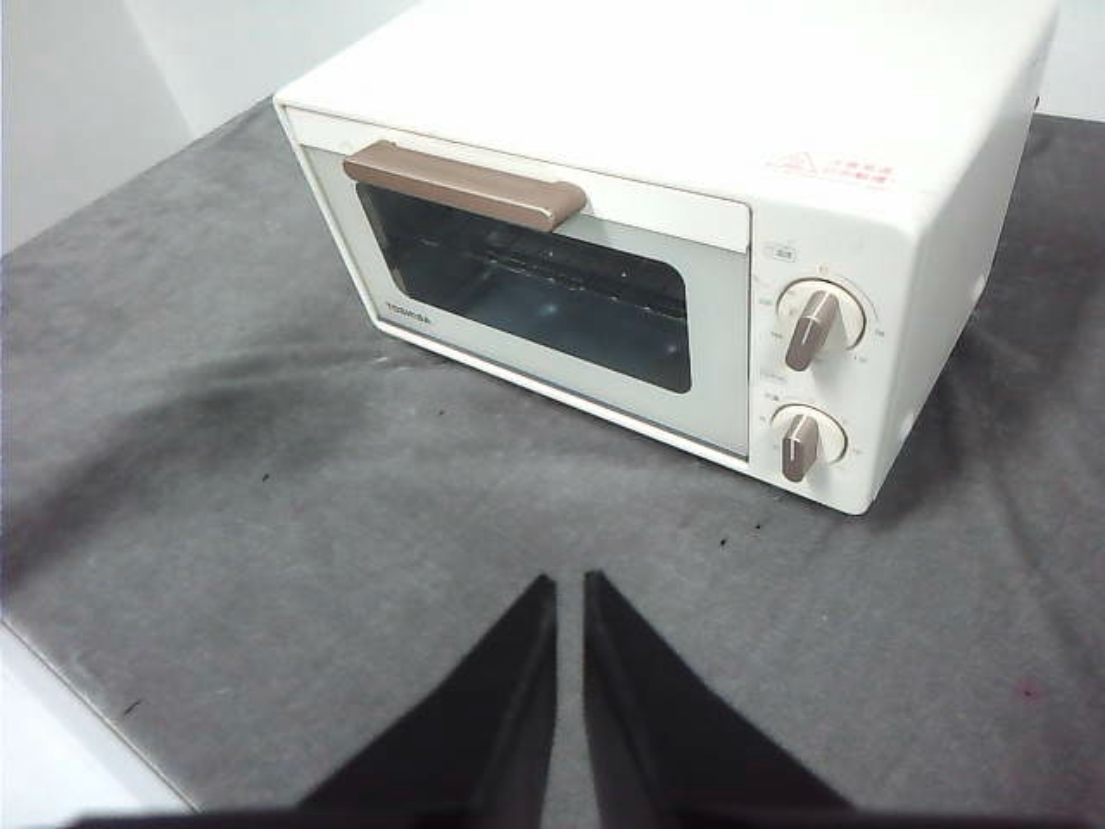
Input: Can you estimate how wide the handle actually is? (in centimeters) Reply in plain English.
Output: About 2.3 cm across.
